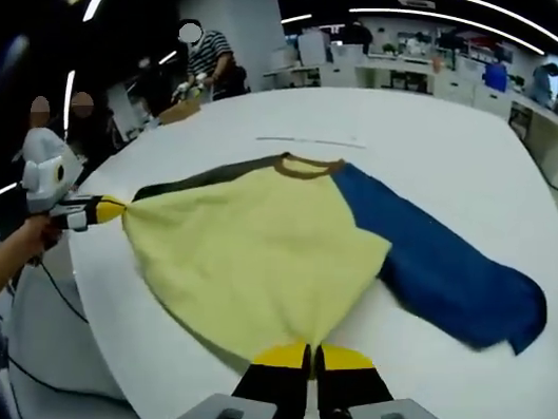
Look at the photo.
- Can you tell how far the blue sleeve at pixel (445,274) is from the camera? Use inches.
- 6.9 in.
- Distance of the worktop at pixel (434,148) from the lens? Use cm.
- 36.1 cm.
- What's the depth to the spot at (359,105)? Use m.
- 0.616 m.
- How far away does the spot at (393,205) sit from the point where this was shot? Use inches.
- 10.5 in.
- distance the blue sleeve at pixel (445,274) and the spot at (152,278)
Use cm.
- 34.5 cm.
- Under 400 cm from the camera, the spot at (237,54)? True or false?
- True.
